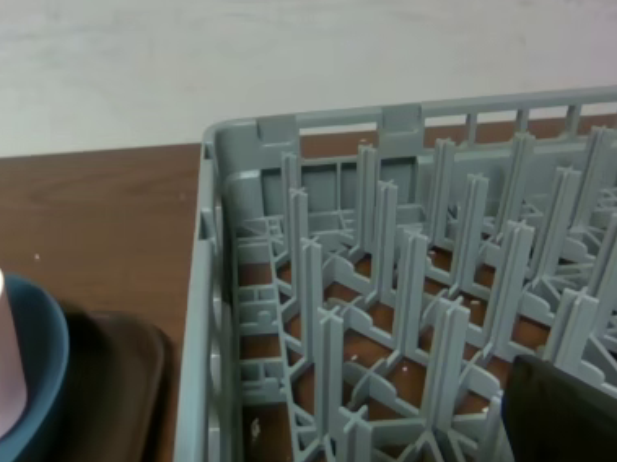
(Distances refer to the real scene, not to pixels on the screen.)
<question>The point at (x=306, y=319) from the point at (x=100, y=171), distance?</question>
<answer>Around 35.2 centimeters, point to point.</answer>
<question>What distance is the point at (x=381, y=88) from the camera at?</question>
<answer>I'd say 58.7 centimeters.</answer>
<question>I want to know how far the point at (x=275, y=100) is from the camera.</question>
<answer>58.1 centimeters or so.</answer>
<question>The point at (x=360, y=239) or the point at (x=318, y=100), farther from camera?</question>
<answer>The point at (x=318, y=100).</answer>
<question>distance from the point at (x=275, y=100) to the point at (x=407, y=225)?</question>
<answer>Around 23.8 centimeters, point to point.</answer>
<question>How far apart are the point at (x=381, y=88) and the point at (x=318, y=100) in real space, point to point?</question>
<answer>Looks like 7.0 centimeters.</answer>
